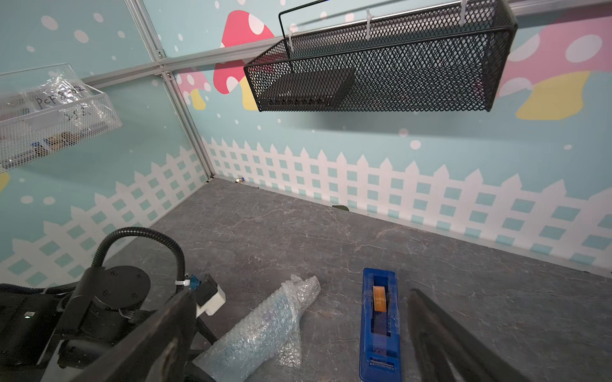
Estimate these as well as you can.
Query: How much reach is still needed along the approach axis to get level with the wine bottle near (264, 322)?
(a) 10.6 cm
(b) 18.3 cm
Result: b
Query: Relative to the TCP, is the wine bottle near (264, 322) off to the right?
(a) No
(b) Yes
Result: a
